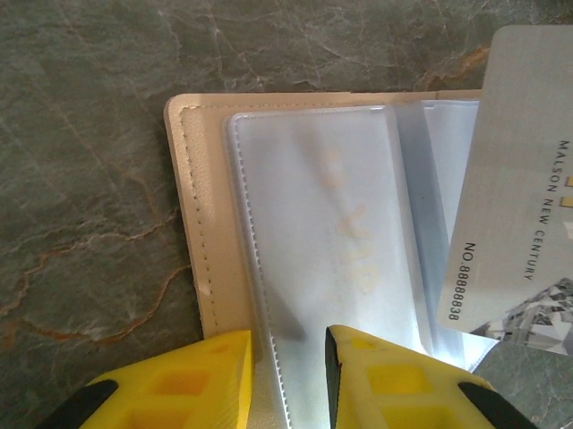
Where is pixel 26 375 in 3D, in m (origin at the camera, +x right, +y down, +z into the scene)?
(-0.055, 0.034, 0.074)

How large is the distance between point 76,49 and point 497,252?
12.0cm

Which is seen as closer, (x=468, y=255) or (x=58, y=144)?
(x=58, y=144)

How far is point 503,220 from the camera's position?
0.317 feet

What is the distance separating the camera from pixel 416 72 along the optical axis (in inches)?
5.22

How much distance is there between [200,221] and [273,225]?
0.02 meters

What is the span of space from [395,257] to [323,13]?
0.269 ft

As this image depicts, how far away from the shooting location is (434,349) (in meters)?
0.12

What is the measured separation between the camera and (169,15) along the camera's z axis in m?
0.09

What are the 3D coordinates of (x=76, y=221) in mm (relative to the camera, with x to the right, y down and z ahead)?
(-47, 1, 80)

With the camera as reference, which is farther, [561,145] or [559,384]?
[559,384]

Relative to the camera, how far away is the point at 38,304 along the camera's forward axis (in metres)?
0.08

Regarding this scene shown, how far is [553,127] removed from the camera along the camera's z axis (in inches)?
3.50

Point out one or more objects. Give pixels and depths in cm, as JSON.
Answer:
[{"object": "pale grey credit card", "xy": [524, 180], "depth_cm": 9.3}, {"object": "beige wallet", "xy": [200, 222], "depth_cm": 8.4}]

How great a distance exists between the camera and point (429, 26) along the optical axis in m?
0.14

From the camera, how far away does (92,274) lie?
8.1cm

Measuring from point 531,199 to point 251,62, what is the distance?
8.6 centimetres

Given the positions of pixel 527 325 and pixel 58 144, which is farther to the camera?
pixel 527 325
